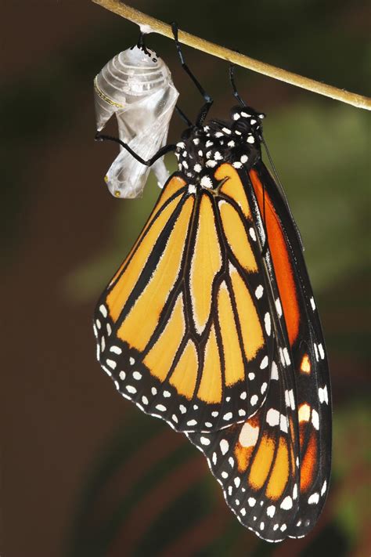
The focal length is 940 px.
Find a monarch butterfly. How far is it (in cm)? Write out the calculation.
Position in the image: (227, 327)
Edges: (176, 30), (270, 539)
Size in the image = √((270 - 176)² + (539 - 30)²) = 518 px
Real size ≈ 7.4 cm
Depth = focal length · real size / size in the image = 940 · 7.4 / 518 = 13.4 cm
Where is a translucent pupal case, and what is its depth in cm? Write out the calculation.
Position in the image: (135, 115)
Edges: (135, 197), (136, 46)
Size in the image = √((136 - 135)² + (197 - 46)²) = 151 px
Real size ≈ 2.0 cm
Depth = focal length · real size / size in the image = 940 · 2.0 / 151 = 12.5 cm
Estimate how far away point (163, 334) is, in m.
0.138
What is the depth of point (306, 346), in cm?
13.3
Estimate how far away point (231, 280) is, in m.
0.135
